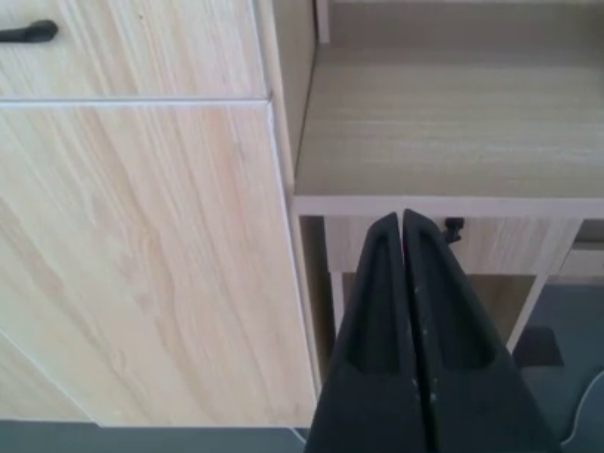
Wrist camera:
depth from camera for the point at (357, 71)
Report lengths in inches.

24in.

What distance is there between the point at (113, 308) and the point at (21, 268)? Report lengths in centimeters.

11cm.

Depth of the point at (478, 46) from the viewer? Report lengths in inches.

25in.

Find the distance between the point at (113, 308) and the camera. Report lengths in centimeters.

64cm.

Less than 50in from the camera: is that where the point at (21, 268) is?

Yes.

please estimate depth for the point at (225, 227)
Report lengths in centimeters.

52cm.

